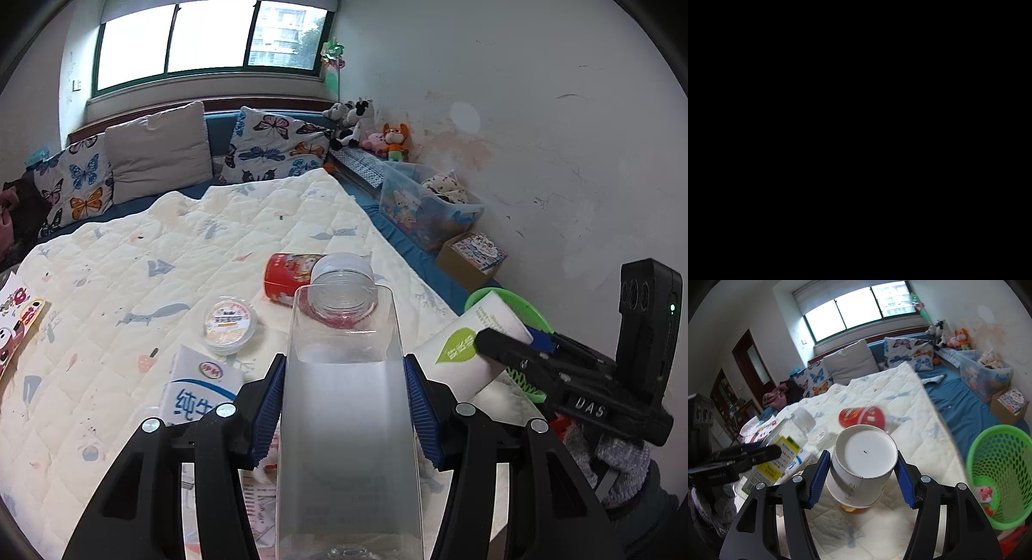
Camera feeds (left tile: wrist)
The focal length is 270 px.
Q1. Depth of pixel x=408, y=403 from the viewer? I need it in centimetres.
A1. approx. 10.0 cm

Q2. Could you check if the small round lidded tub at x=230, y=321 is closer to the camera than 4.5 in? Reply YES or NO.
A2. NO

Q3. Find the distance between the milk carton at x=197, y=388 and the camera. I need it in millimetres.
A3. approx. 168 mm

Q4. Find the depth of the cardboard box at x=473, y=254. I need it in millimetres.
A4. approx. 994 mm

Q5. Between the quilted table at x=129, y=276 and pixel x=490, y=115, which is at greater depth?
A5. pixel x=490, y=115

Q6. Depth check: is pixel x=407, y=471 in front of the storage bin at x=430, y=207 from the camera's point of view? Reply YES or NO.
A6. YES

